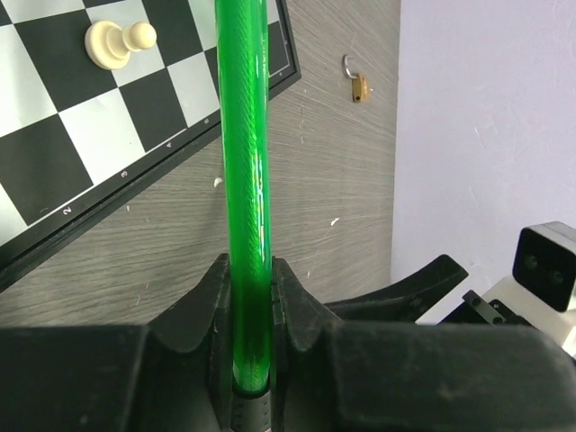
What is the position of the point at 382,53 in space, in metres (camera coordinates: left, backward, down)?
(-0.149, -0.632, -0.259)

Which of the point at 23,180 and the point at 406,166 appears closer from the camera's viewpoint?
the point at 23,180

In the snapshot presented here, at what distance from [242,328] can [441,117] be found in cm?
70.0

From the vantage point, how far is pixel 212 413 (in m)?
0.072

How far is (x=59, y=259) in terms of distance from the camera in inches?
7.18

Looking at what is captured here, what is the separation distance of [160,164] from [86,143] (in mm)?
44

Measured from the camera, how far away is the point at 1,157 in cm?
13.9

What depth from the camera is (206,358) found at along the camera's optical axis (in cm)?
6.2

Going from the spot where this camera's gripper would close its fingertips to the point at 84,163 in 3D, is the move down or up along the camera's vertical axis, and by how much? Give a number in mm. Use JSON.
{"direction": "up", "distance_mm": 43}

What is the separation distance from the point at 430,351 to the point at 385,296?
0.788ft

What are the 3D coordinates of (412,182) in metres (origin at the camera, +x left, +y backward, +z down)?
(-0.230, -0.742, -0.063)

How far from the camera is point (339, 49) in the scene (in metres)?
0.479

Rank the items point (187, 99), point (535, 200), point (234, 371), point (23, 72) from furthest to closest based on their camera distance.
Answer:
point (535, 200) > point (187, 99) > point (23, 72) > point (234, 371)

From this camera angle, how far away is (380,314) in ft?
0.844

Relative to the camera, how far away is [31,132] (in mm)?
149

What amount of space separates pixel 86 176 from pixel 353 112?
0.419 m

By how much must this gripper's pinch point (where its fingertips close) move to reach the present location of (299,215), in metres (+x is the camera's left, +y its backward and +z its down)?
(-0.026, -0.255, -0.019)

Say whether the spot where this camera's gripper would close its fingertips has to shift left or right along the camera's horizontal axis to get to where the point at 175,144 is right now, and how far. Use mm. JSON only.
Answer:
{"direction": "left", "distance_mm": 50}

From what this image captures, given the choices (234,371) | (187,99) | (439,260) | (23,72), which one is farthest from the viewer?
(439,260)

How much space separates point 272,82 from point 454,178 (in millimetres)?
509

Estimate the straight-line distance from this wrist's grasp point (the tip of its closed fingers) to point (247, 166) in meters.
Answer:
0.054

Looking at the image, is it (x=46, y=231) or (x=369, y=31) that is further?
(x=369, y=31)

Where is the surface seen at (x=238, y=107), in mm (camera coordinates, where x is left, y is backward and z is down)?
(13, -103, -29)

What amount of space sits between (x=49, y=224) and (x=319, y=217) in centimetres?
32.2

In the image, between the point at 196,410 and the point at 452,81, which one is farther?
the point at 452,81

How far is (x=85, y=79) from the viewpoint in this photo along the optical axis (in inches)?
6.63

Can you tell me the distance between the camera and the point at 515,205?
0.675 m
